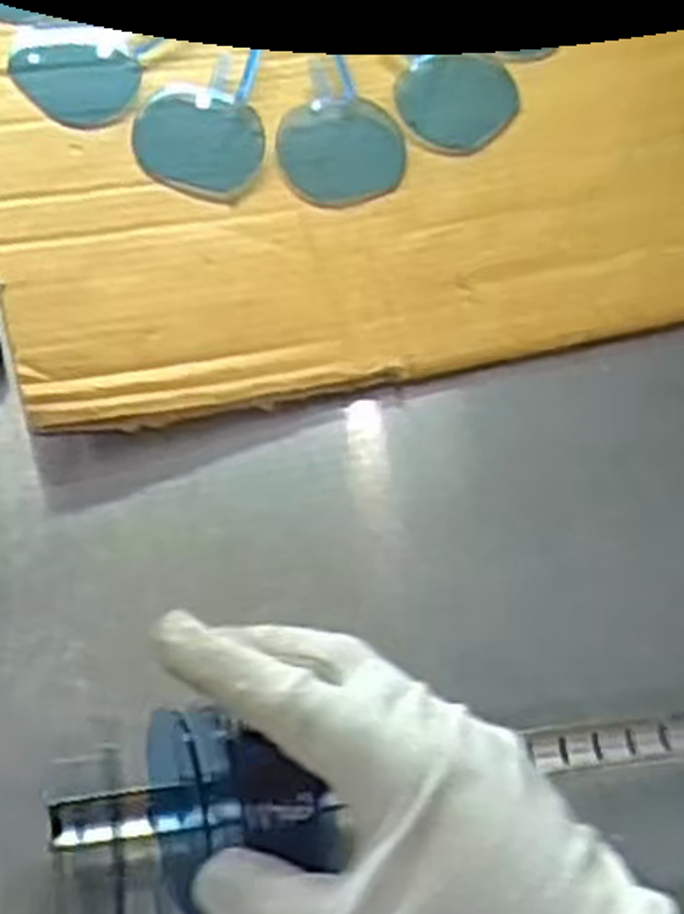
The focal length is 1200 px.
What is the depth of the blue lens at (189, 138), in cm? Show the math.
Opposite edges: (130, 143), (265, 143)
Real span ≈ 6.7 cm
Span in pixels = 265 − 130 = 135 px
Depth = focal length × real span / span in pixels = 1200 × 6.7 / 135 = 59.6 cm
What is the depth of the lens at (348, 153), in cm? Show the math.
Opposite edges: (276, 153), (406, 153)
Real span ≈ 6.6 cm
Span in pixels = 406 − 276 = 130 px
Depth = focal length × real span / span in pixels = 1200 × 6.6 / 130 = 60.9 cm
